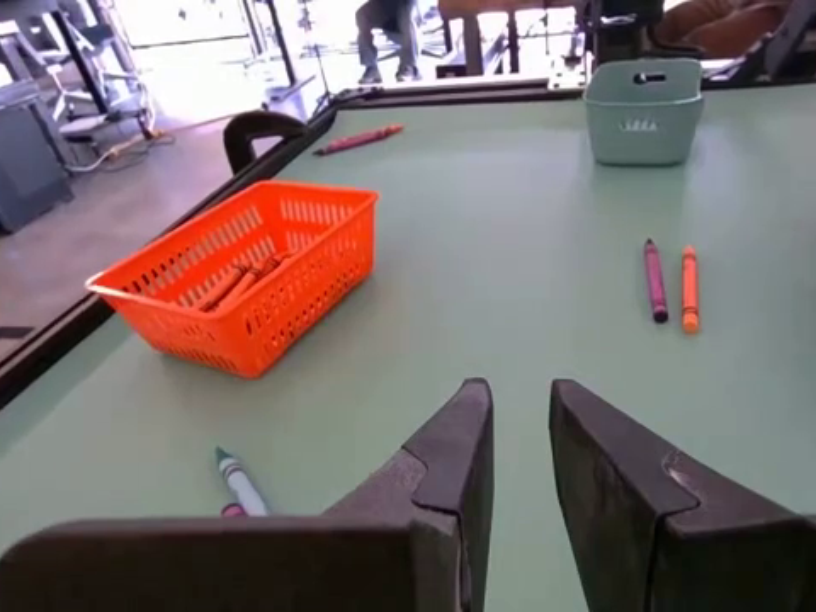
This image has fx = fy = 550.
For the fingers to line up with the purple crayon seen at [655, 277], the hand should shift four inches right.
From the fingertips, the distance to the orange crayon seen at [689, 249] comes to thirteen inches.
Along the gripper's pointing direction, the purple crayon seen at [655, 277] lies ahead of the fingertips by ten inches.
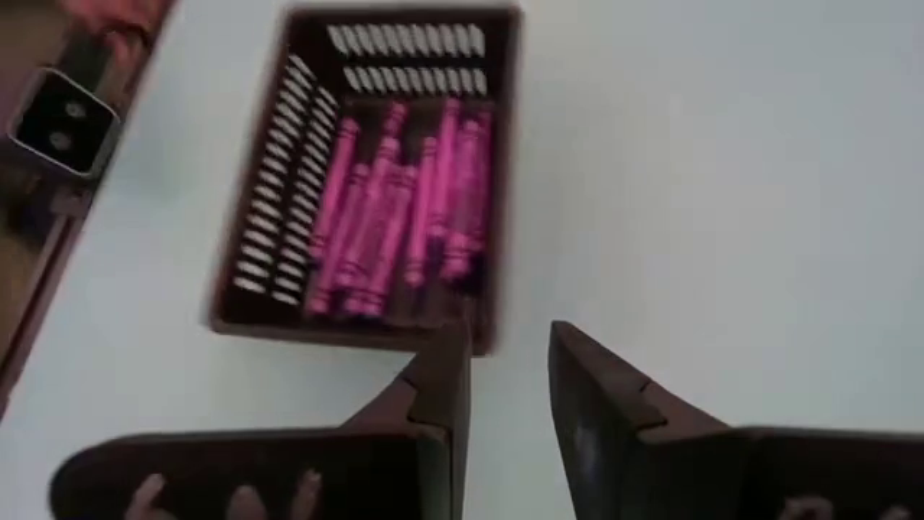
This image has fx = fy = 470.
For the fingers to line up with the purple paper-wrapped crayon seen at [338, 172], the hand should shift three inches left.
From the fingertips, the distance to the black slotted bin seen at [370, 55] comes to seven inches.
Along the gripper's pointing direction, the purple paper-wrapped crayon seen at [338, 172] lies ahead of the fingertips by six inches.
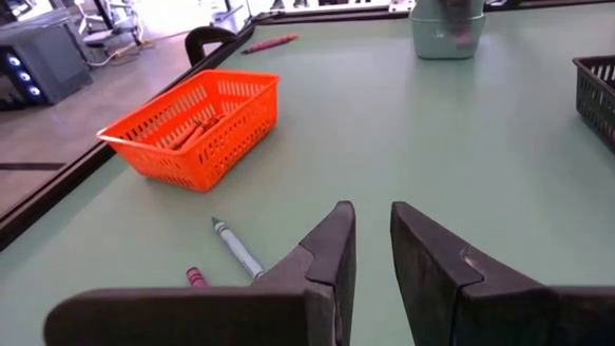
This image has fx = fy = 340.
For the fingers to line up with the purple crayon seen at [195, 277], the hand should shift five inches left.
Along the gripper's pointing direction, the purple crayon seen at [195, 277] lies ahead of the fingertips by four inches.
